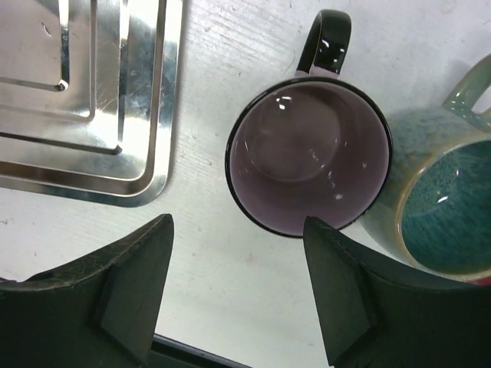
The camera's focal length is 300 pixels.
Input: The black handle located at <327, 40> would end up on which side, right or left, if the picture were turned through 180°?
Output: Left
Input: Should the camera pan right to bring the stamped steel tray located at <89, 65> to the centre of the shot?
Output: No
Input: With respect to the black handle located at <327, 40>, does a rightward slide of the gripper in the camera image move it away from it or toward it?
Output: Toward it
